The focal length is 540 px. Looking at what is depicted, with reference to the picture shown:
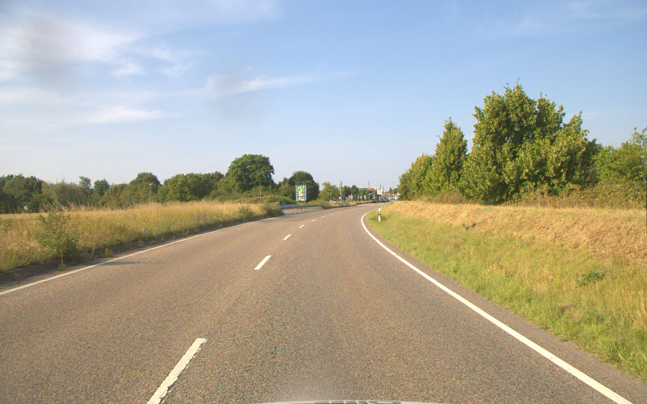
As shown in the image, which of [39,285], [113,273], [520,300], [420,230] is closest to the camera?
[520,300]

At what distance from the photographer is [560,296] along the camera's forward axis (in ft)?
26.3

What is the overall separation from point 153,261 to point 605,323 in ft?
33.1

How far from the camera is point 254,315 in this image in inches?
281

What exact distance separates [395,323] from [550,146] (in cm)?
1757

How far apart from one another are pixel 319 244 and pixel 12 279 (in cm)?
1046

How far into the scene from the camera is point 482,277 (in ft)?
33.1

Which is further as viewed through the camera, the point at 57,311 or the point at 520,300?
the point at 520,300

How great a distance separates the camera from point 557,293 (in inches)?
330

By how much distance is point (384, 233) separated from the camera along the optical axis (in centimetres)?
2330

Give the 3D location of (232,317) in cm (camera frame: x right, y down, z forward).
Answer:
(-124, 146, 701)

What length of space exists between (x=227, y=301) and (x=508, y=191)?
1776 centimetres

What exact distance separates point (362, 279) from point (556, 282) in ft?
11.5

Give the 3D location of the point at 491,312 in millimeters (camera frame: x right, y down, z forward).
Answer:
(2267, 1520, 7597)

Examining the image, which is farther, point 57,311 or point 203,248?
point 203,248

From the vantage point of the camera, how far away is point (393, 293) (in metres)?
9.09

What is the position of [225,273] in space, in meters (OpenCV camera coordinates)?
(-2.10, 1.46, 11.10)

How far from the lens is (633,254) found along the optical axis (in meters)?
8.43

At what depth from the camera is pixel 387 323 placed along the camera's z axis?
22.6ft

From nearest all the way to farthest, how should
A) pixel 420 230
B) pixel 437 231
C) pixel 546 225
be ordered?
1. pixel 546 225
2. pixel 437 231
3. pixel 420 230

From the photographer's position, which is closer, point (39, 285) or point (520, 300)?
point (520, 300)

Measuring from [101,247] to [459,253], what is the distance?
9342 millimetres

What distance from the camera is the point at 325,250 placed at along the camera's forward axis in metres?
16.7
